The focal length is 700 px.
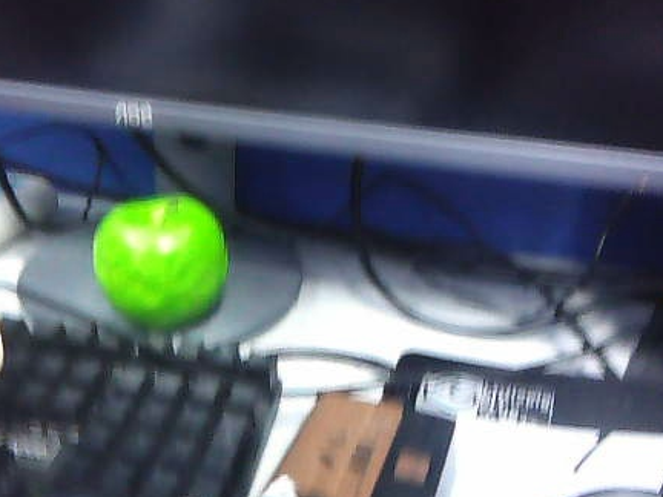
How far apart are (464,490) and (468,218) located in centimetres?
27.8

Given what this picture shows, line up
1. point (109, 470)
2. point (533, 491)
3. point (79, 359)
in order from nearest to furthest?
point (109, 470) < point (533, 491) < point (79, 359)

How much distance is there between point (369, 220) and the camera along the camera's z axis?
1.943 feet

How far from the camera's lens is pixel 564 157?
371 mm

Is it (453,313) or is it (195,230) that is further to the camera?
(453,313)

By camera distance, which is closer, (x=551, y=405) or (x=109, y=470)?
(x=109, y=470)

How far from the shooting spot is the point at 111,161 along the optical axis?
60.3cm

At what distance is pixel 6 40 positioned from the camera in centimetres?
40.8

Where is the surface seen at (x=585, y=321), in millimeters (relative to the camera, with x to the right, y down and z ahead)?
(176, 50, 498)

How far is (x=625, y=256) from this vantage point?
0.572 meters

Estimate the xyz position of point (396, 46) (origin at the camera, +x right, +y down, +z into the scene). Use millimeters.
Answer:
(34, -106, 367)

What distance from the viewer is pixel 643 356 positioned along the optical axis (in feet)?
1.474

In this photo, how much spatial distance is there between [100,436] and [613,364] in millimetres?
295

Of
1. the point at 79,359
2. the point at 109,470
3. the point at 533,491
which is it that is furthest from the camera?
the point at 79,359

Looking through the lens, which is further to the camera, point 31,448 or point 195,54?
point 195,54

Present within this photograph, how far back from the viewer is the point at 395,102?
37.9cm

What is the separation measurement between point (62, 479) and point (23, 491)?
0.016 m

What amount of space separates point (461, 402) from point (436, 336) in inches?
2.74

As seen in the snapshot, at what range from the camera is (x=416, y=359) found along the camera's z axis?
44.3 centimetres

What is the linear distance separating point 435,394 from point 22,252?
332 millimetres

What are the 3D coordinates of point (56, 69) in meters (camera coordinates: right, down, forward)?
(-0.165, -0.107, 0.410)

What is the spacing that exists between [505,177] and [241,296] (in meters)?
0.234

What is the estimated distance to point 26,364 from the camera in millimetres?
351
